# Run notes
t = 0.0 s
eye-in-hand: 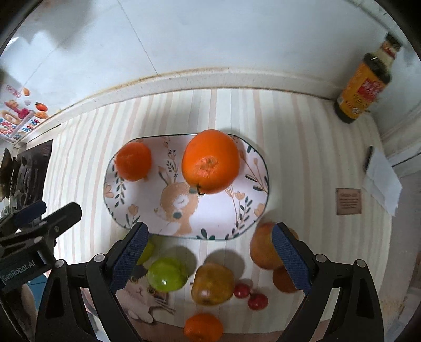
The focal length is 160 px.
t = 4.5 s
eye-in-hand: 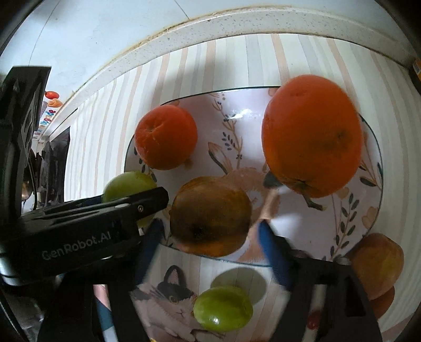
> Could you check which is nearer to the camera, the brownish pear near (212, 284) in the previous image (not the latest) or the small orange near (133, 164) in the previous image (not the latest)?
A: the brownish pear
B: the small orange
A: the brownish pear
